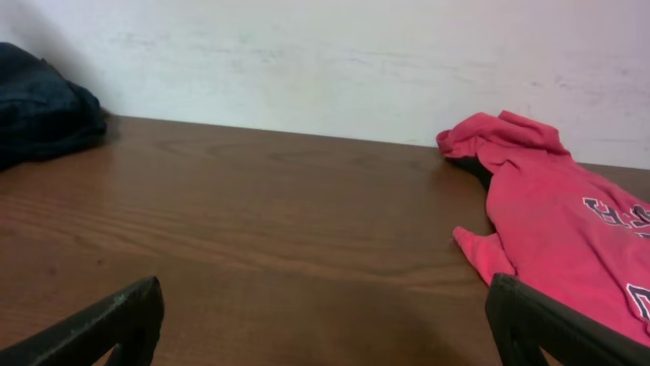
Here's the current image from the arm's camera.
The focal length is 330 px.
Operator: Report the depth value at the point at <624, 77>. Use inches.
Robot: About 20.1 in
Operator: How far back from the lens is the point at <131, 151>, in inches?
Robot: About 20.5 in
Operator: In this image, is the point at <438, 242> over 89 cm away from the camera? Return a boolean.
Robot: False
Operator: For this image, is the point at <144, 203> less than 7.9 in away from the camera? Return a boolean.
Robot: False
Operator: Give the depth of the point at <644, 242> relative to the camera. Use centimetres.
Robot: About 33.5 cm
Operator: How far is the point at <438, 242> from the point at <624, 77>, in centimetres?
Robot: About 43.0 cm
